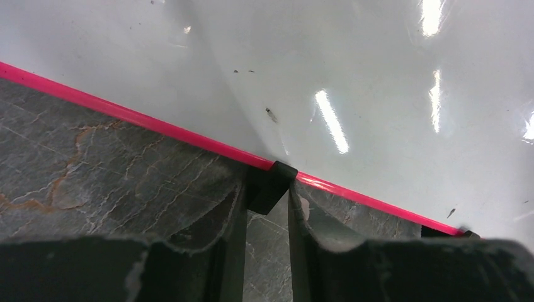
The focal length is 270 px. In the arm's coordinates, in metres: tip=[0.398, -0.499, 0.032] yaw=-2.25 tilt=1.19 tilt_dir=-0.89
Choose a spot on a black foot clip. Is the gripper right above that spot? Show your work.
Black foot clip: at (271, 185)
Spot straight below the gripper: (267, 185)
Gap right in the image ≈ -0.002 m
Gap up in the image ≈ -0.002 m
Image right, in the arm's axes = (cos(yaw), sin(yaw)) = (cos(-2.25), sin(-2.25)) = (-0.628, -0.778)
Image up, in the arm's axes = (-sin(yaw), cos(yaw)) = (0.778, -0.628)
Move = gap right × image right + gap up × image up = -0.002 × (-0.628, -0.778) + (-0.002) × (0.778, -0.628) = (0.000, 0.003) m
Target = tip + move = (0.398, -0.499) + (0.000, 0.003) = (0.398, -0.496) m
Distance to move = √(0.000² + 0.003²) = 0.003 m
Lined up (within 0.02 m)? 0.003 < 0.02, so yes
